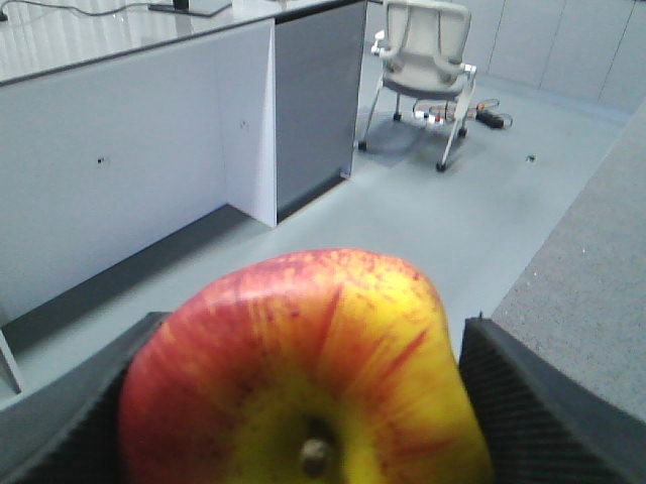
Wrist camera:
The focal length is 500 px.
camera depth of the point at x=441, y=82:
261 cm
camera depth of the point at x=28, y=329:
177 cm
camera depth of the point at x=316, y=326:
9 cm
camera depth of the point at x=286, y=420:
9 cm
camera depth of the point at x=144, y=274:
202 cm
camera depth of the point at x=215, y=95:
212 cm
